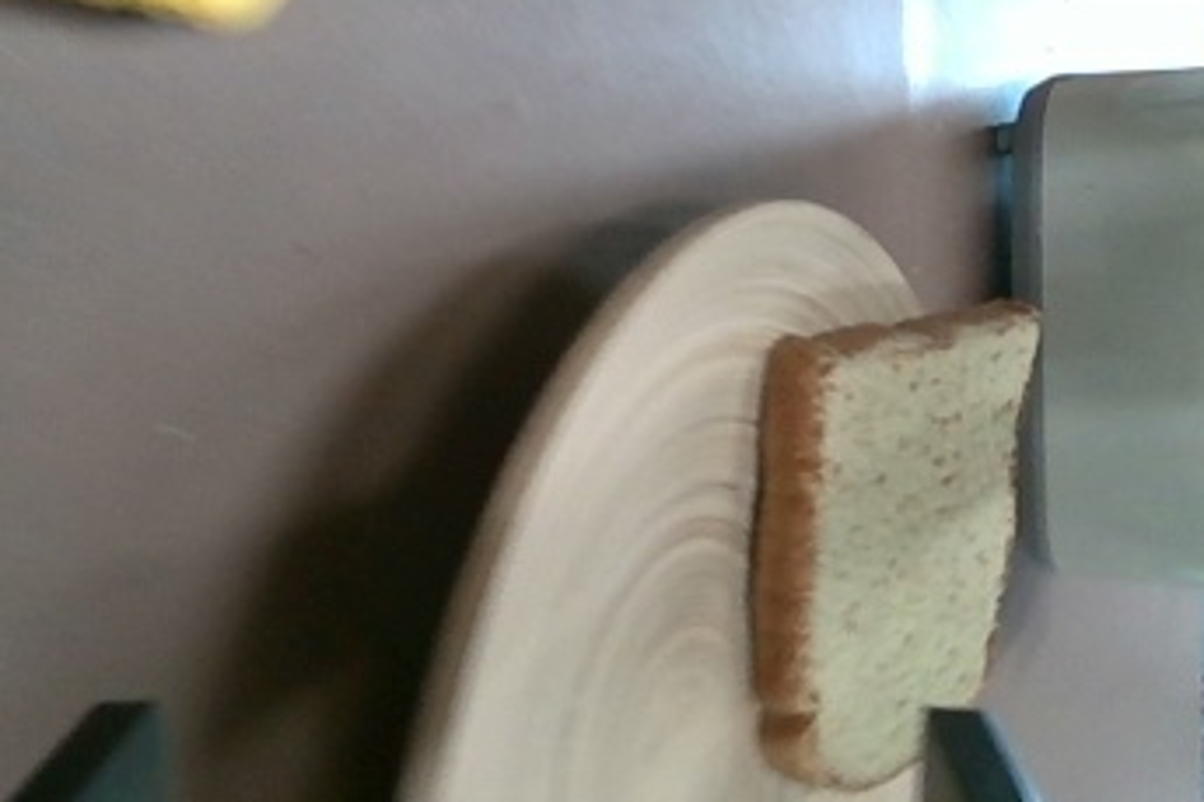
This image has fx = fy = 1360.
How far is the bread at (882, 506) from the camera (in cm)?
35.7
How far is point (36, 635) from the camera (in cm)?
20.1
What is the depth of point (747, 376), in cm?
32.7
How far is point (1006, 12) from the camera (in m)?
0.647
